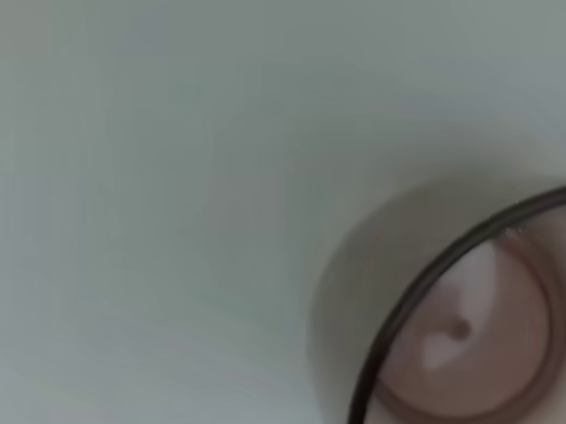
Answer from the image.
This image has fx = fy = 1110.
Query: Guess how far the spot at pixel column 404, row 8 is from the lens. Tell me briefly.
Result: The spot at pixel column 404, row 8 lies at roughly 22.4 cm from the camera.
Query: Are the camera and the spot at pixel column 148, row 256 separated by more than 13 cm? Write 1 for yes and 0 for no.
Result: 1
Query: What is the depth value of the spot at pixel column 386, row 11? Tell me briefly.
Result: The spot at pixel column 386, row 11 appears at a camera distance of 22.4 cm.
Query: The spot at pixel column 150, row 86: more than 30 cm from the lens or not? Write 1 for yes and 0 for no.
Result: 0
